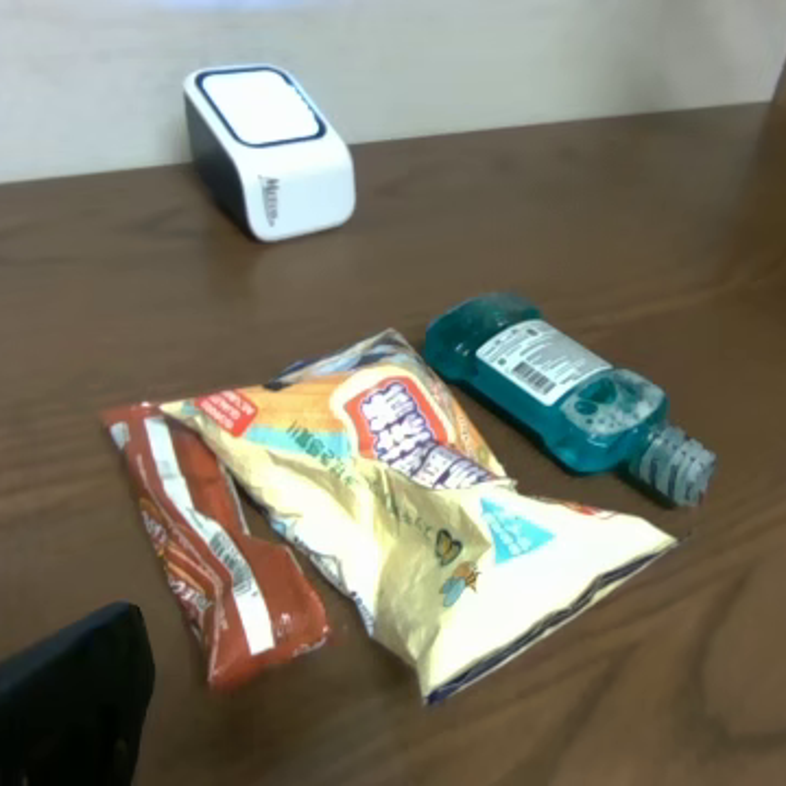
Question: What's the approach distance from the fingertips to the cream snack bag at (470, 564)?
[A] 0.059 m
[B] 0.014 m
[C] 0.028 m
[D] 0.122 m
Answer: D

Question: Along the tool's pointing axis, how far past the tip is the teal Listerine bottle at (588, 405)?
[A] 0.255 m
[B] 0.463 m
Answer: A

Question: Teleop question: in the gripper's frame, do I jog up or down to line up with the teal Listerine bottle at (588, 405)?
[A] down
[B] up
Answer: A

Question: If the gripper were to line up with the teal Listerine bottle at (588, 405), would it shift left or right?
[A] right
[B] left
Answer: A

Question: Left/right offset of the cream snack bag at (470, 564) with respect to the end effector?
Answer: Left: 0.004 m.

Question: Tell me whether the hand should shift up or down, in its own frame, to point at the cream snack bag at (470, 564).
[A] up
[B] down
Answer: B

